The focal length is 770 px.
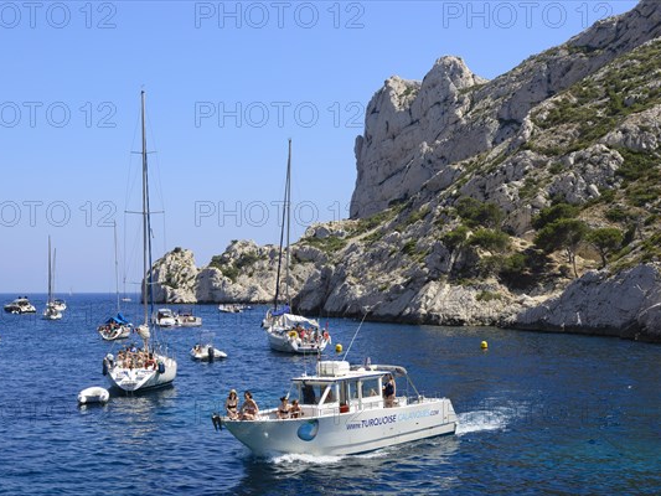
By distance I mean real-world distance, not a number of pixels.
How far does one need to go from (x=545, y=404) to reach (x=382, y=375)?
13.7m

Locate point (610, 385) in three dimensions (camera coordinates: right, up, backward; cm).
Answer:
(1806, -884, -4991)

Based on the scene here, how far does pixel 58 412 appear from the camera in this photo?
4397 centimetres

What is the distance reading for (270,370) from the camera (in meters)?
63.0

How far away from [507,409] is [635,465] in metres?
12.1

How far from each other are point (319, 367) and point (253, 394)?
15.7m

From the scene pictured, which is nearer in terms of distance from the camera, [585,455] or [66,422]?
[585,455]

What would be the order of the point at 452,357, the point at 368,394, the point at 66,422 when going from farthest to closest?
the point at 452,357, the point at 66,422, the point at 368,394

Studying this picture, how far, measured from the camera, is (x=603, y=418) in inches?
1567

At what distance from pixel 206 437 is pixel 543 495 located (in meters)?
16.7

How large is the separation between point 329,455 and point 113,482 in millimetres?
8702

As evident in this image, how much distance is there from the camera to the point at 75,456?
3308cm

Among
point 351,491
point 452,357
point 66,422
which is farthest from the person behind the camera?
point 452,357

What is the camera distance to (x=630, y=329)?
7820 centimetres

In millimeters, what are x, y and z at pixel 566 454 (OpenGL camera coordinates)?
(9956, -8731, -32690)

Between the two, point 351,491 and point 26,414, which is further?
point 26,414

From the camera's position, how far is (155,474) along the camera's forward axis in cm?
3022

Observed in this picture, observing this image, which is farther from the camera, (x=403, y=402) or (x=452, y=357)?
(x=452, y=357)

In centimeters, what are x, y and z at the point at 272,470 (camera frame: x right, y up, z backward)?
(-230, -878, -3029)

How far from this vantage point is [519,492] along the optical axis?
27.3 metres

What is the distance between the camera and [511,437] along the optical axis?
119ft

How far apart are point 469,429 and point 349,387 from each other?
323 inches

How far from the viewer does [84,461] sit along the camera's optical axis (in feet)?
106
